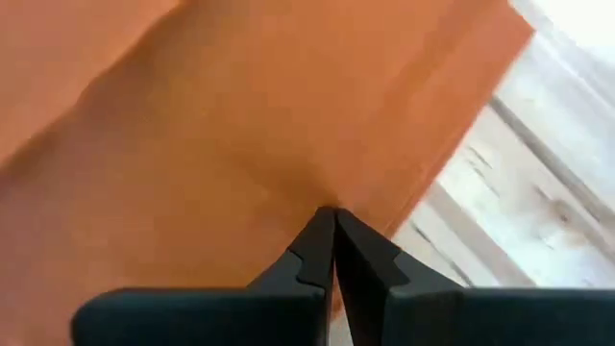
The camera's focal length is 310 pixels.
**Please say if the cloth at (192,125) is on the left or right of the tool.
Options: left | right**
left

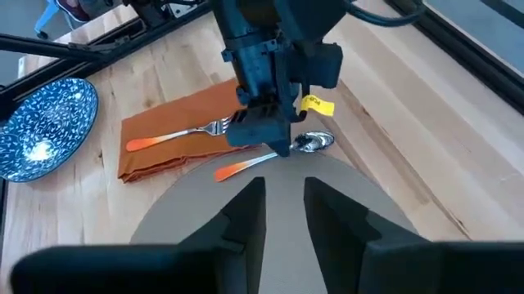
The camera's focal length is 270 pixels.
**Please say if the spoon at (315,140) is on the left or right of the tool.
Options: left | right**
right

